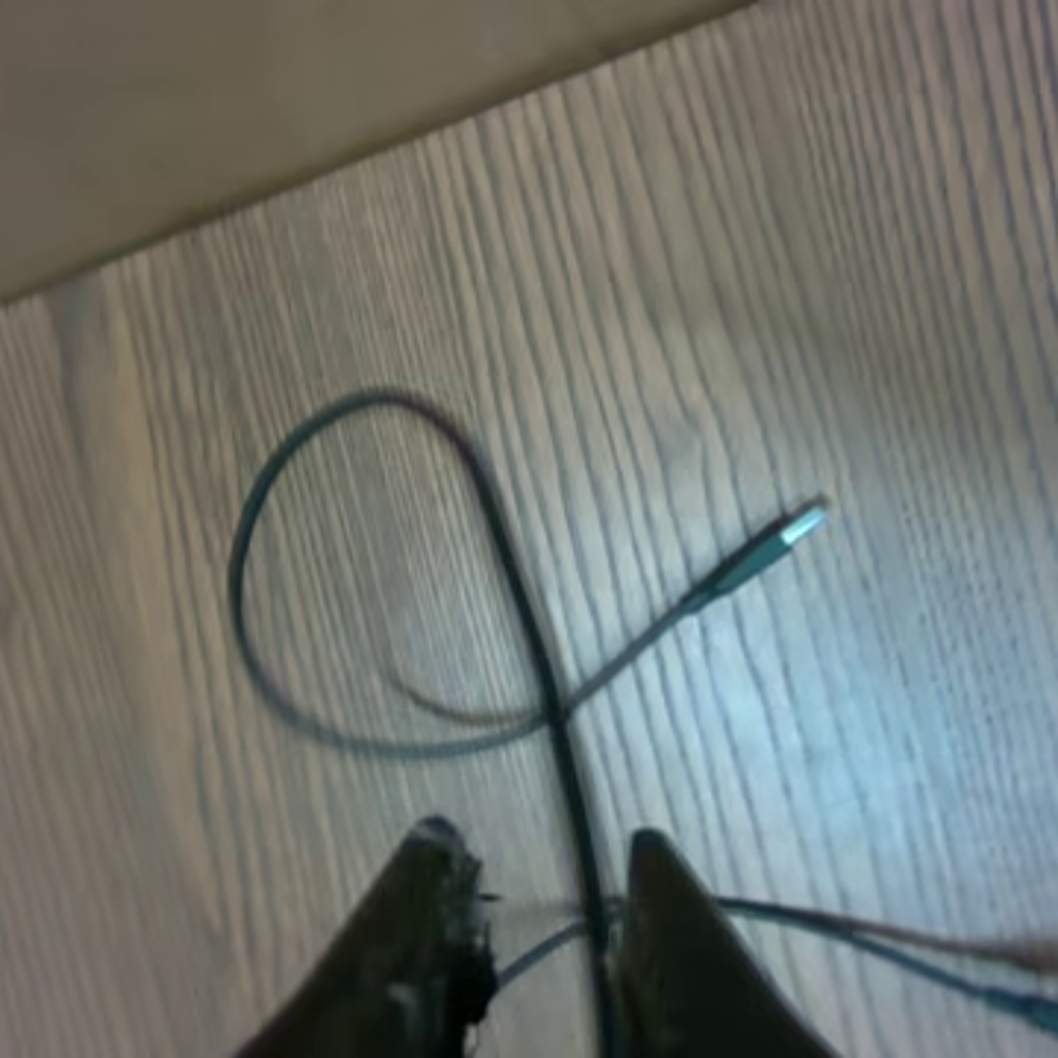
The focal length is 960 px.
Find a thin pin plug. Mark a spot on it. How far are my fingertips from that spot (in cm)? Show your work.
Where the fingertips would meet: pixel (559, 873), depth ≈ 9.5 cm
Thin pin plug: pixel (768, 545), depth ≈ 29.4 cm
Forward = object depth - fingertip depth = 29.4 - 9.5 = 19.9 cm
Right of the fingertips ≈ 6.4 cm
Down from the fingertips ≈ -2.8 cm
Total distance = √(forward² + right² + down²) = √(19.9² + 6.4² + (-2.8)²) = 21.1 cm
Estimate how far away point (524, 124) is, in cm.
30.4
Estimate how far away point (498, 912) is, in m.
0.331
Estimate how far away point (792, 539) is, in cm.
29.2
